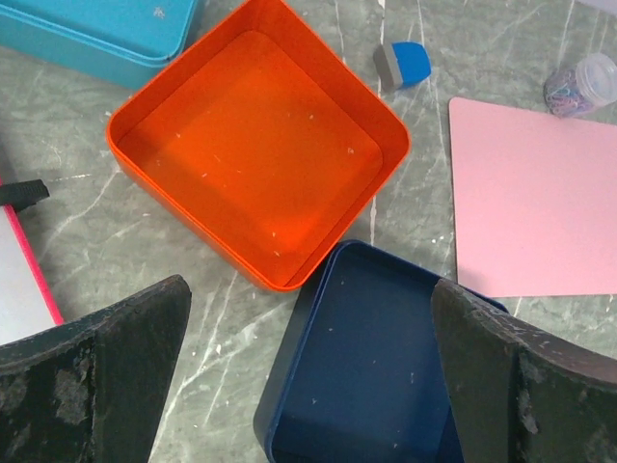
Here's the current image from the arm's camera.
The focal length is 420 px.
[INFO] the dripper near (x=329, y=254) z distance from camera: Not found
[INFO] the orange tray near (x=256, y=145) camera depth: 380 millimeters
